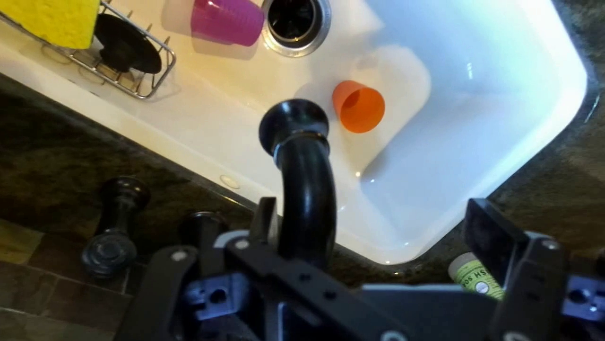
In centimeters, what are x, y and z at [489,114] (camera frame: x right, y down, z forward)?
(30.4, -9.4, 57.1)

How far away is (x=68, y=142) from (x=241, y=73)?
0.279 m

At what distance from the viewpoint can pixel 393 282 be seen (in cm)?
58.9

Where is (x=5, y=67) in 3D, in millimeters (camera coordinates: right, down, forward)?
(-263, -91, 305)

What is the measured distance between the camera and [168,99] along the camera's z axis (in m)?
0.442

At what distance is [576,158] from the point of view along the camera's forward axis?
520mm

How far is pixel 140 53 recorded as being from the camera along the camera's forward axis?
38.1 centimetres

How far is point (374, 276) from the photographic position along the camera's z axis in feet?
1.874

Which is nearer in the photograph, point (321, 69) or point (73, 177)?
point (73, 177)

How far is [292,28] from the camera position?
544 millimetres

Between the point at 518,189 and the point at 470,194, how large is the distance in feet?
0.228

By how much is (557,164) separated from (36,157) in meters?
0.664

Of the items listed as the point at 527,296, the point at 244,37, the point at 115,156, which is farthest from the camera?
the point at 244,37

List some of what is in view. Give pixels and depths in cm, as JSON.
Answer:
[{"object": "pink cup", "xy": [228, 21], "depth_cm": 46.0}, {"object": "orange cup", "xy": [359, 107], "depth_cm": 55.5}]

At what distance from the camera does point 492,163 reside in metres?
0.542

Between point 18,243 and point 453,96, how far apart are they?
647 millimetres

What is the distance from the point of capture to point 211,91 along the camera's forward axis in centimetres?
53.1
